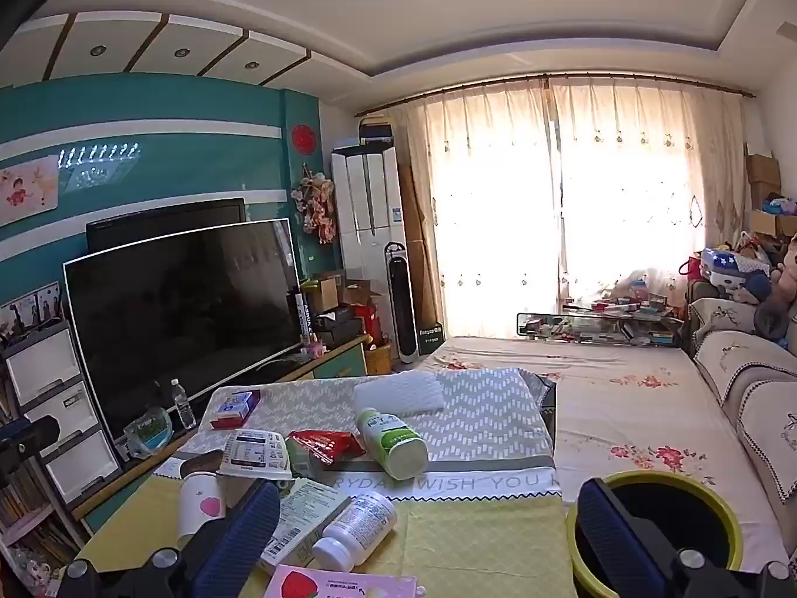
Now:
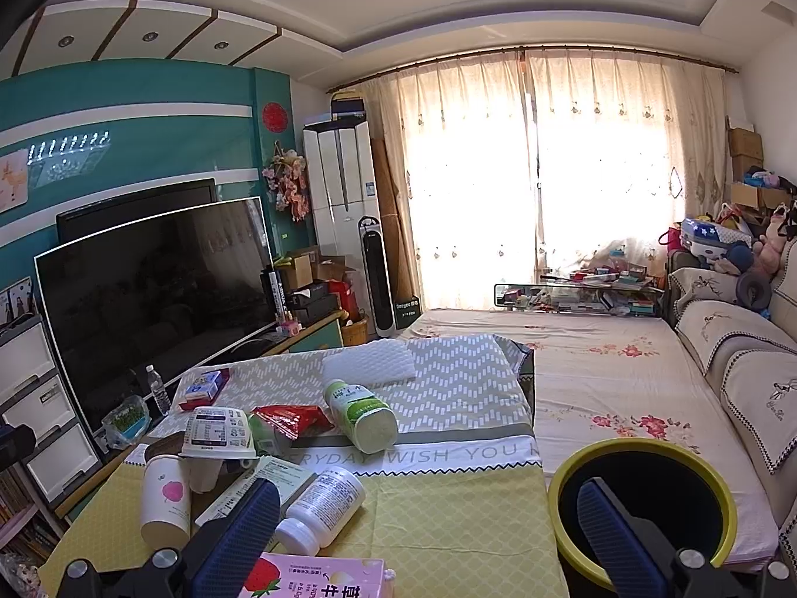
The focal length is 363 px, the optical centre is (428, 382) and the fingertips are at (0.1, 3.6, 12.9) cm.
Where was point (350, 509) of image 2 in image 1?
[384, 531]
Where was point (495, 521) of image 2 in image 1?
[517, 546]
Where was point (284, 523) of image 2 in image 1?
[322, 541]
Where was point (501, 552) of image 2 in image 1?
[522, 574]
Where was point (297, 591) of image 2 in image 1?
out of view
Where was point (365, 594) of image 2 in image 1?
out of view
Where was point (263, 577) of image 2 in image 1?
[301, 590]
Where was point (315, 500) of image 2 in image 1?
[351, 521]
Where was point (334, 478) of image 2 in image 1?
[369, 502]
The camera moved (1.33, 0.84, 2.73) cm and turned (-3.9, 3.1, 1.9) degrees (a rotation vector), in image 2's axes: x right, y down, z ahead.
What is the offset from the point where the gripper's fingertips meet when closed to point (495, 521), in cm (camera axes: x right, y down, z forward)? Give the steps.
In image 1: (517, 546)
Lens distortion: too large to triangulate
Estimated depth ≈ 29.9 cm
Right of the camera ≈ 5.9 cm
Down from the camera ≈ 12.3 cm
From the fingertips = (right, down, depth) - fingertips = (5.9, 12.3, 29.9) - (0.1, 3.6, 12.9) = (5.8, 8.7, 17.0) cm
Between the fingers? no
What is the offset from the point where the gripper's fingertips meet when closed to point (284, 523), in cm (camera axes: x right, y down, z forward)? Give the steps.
In image 1: (322, 541)
Lens distortion: too large to triangulate
Estimated depth ≈ 26.4 cm
Right of the camera ≈ -11.8 cm
Down from the camera ≈ 11.5 cm
From the fingertips = (right, down, depth) - fingertips = (-11.8, 11.5, 26.4) - (0.1, 3.6, 12.9) = (-11.9, 7.9, 13.5) cm
Between the fingers? no
